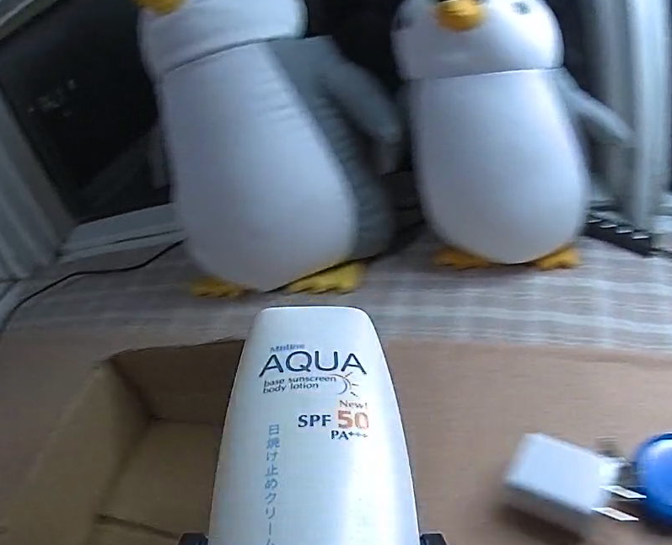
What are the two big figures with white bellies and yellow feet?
They are plush penguins.
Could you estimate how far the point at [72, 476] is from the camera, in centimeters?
It's about 26.8 centimeters away.
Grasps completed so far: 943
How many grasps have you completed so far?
I have completed 943 grasps so far.
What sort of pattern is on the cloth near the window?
The cloth has a pale plaid pattern of crossing light and greyish-brown bands.
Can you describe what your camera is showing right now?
A white container with printed labelling is held up close in front of me, above a brown cardboard surface with an open compartment on the left. Two plush toys stand behind it on a cloth by a dark window, and a small white block and a shiny blue object lie on the right.
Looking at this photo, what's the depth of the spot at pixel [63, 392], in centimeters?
Approximately 40.4 centimeters.
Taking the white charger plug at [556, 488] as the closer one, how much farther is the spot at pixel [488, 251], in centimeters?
16.5 centimeters behind.
